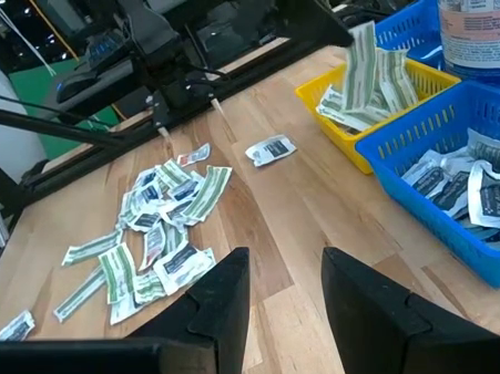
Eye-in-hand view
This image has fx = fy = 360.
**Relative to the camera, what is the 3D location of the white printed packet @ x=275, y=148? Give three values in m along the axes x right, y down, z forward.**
(0.025, -0.064, 0.459)

